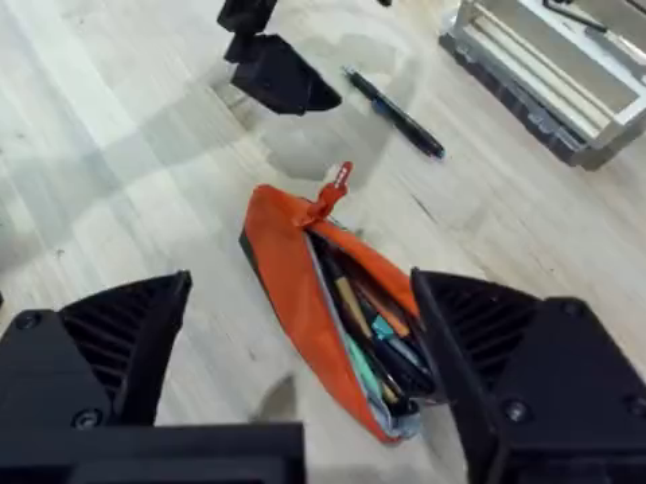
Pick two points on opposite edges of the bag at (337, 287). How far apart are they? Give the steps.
Real size ~ 20.1 cm
Opposite edges: (291, 195), (411, 434)
Size in the image = sqrt((411 - 291)**2 + (434 - 195)**2) = 267 px
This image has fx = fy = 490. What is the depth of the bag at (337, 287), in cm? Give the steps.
Distance from the camera = focal length * real size / size in the image = 490 * 20.1 / 267 = 36.9 cm
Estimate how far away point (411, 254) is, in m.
0.455
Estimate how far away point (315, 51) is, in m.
0.544
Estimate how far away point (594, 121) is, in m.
0.432
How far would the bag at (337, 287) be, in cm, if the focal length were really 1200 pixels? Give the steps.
Distance from the camera = focal length * real size / size in the image = 1200 * 20.1 / 267 = 90.3 cm
